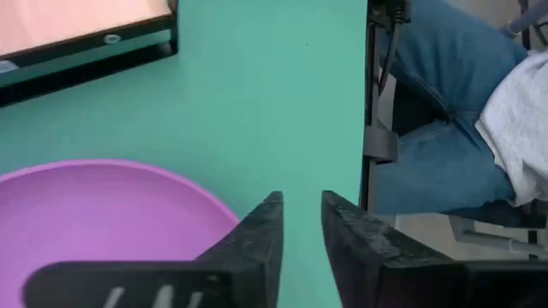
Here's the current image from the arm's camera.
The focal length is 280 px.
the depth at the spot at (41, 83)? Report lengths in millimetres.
155mm
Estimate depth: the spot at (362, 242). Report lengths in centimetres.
6.6cm
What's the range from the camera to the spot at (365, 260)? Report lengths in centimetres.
6.6cm
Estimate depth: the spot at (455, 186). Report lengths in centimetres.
52.6cm
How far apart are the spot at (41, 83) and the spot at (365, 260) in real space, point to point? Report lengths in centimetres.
19.0cm
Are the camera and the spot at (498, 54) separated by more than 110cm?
no
